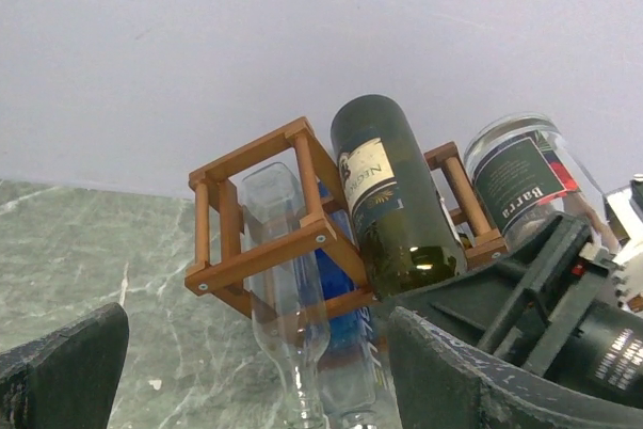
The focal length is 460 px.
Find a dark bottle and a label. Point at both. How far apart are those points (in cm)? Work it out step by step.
Dark bottle: pixel (410, 244), depth ≈ 32.7 cm
Label: pixel (523, 176), depth ≈ 40.4 cm
Offset across the image ≈ 13.8 cm
Depth offset = 40.4 - 32.7 = 7.7 cm
Total distance = √(offset across the image² + depth offset²) = √(13.8² + 7.7²) = 15.8 cm
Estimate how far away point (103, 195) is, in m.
0.61
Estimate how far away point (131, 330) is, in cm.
50.0
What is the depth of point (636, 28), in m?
0.52
